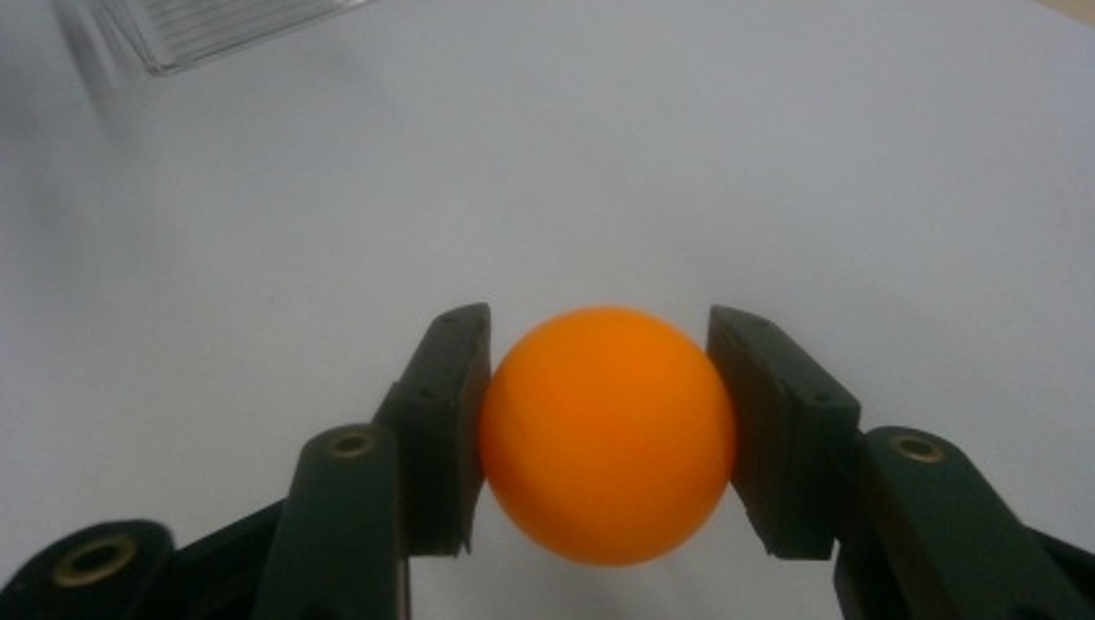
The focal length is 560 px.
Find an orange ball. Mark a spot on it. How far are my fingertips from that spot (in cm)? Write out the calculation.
Where the fingertips would meet: at (590, 342), depth ≈ 11.2 cm
Orange ball: at (605, 419), depth ≈ 7.0 cm
Ahead = object depth - fingertip depth = 7.0 - 11.2 = -4.2 cm
Right of the fingertips ≈ -0.1 cm
Down from the fingertips ≈ 0.7 cm
Total distance = √(ahead² + right² + down²) = √((-4.2)² + (-0.1)² + 0.7²) = 4.3 cm
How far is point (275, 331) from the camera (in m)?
0.177
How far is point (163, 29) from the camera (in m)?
0.262
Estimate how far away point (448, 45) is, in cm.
25.6
